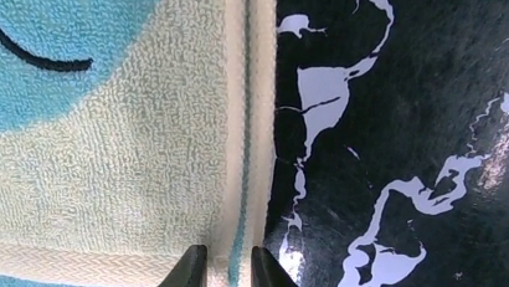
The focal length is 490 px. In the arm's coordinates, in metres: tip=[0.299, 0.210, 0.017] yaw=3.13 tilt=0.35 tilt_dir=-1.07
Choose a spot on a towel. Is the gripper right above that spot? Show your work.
Towel: pixel (52, 59)
Spot straight below the gripper: (230, 250)
Error right in the image ≈ -0.044 m
Error up in the image ≈ 0.060 m
Image right, in the arm's axes = (cos(yaw), sin(yaw)) = (cos(3.13), sin(3.13)) = (-1.000, 0.012)
Image up, in the arm's axes = (-sin(yaw), cos(yaw)) = (-0.012, -1.000)
Move = error right · image right + error up · image up = -0.044 · (-1.000, 0.012) + 0.060 · (-0.012, -1.000) = (0.043, -0.061) m
Goal = tip + move = (0.299, 0.210) + (0.043, -0.061) = (0.342, 0.149) m
Length of the move = √(0.043² + (-0.061)²) = 0.075 m
Lined up (within 0.02 m)? 0.075 ≥ 0.02, so no
